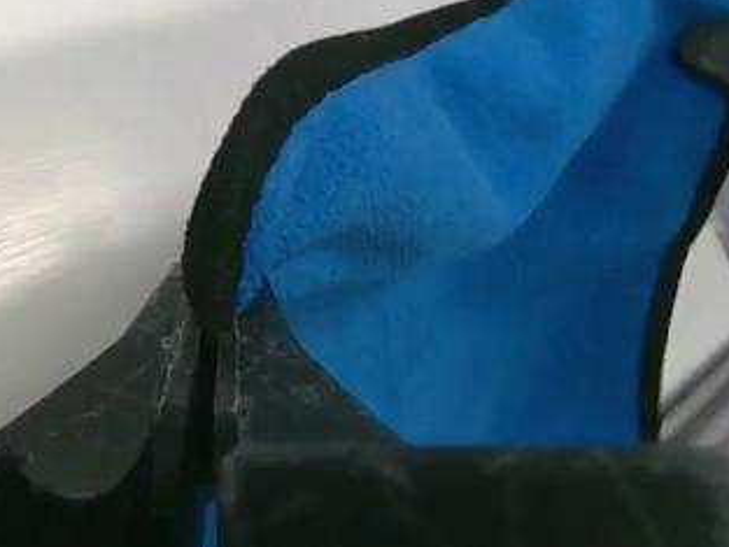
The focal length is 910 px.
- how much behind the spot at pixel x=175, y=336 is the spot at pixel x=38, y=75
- Roughly 266 mm farther from the camera.
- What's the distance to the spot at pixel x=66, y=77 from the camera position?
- Its depth is about 383 mm.
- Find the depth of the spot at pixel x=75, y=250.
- Close to 369 mm.
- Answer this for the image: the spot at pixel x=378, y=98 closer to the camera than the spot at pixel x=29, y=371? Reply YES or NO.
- NO
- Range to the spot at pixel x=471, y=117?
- Estimated at 198 mm.
